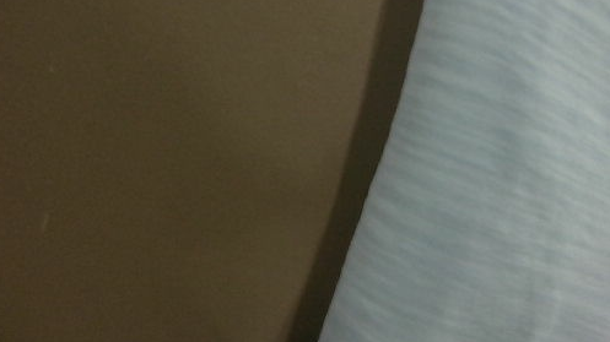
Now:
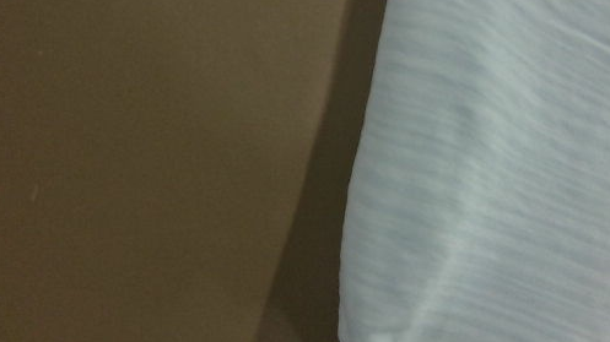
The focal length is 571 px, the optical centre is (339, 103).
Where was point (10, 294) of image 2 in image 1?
[20, 332]
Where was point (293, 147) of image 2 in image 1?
[326, 172]
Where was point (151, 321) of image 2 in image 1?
out of view
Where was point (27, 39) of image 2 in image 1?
[39, 55]
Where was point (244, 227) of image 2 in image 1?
[272, 259]
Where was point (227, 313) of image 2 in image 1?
out of view
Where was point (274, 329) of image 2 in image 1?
out of view
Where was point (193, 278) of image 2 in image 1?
[217, 315]
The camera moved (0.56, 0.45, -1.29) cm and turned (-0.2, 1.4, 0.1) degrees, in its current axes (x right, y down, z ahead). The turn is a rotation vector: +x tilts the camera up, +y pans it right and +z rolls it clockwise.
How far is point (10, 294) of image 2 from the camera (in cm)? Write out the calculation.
In image 1: (20, 332)
Lens distortion: small
Corrected for the turn = (20, 332) rotated by (0.2, -1.4, -0.1) degrees = (2, 333)
Disparity in y = 333 - 294 = 39 px
Pixels from centre = 333 - 103 = 230 px
Depth = (focal length × move down - pixels from centre × move ahead) / disparity = (571 × 0.45 - 230 × (-1.29)) / 39 = (256.95 - (-296.7)) / 39 = 553.65 / 39 = 14.2 cm
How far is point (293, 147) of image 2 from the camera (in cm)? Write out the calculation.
In image 1: (326, 172)
Lens distortion: small
Corrected for the turn = (326, 172) rotated by (0.2, -1.4, -0.1) degrees = (312, 170)
Disparity in y = 170 - 147 = 23 px
Pixels from centre = 170 - 103 = 67 px
Depth = (focal length × move down - pixels from centre × move ahead) / disparity = (571 × 0.45 - 67 × (-1.29)) / 23 = (256.95 - (-86.43)) / 23 = 343.38 / 23 = 14.9 cm
